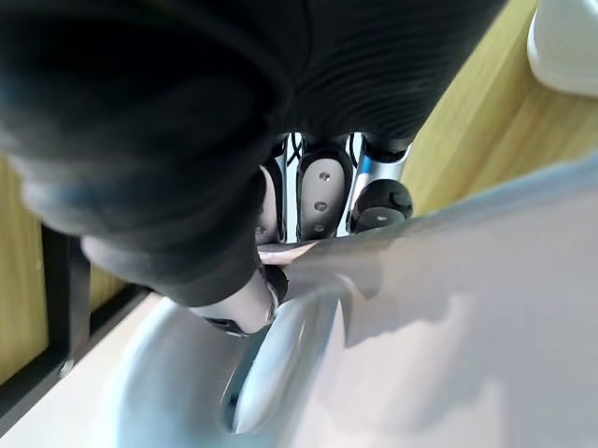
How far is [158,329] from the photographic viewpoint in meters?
0.107

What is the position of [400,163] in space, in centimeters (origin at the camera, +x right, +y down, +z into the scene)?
(4.4, -2.9, 11.4)

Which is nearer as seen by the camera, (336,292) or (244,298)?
(244,298)

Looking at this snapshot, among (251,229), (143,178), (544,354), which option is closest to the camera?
(143,178)

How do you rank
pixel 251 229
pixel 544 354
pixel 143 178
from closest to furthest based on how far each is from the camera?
1. pixel 143 178
2. pixel 251 229
3. pixel 544 354

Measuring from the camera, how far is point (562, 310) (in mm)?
113

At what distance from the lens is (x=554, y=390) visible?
4.13 inches

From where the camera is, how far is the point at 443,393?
0.117 m

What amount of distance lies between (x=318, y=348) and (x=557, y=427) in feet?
0.311

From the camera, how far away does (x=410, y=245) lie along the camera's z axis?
12.6 centimetres

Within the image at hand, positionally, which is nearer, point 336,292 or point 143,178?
point 143,178

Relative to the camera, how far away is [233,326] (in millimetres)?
96

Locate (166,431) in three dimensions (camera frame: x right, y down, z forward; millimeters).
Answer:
(-53, 84, 119)

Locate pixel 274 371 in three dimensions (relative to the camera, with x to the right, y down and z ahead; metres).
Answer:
(-0.008, 0.064, 0.132)

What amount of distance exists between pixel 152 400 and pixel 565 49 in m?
0.345

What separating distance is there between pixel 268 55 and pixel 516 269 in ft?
0.442

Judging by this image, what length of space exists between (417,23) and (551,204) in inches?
4.70

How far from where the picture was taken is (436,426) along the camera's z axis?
0.389ft

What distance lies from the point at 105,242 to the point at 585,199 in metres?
0.170

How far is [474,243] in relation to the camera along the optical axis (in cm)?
12.4

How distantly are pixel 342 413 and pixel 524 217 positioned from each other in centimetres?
11.8

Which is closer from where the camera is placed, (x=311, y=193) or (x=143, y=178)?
(x=143, y=178)

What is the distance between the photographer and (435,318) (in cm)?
12.6
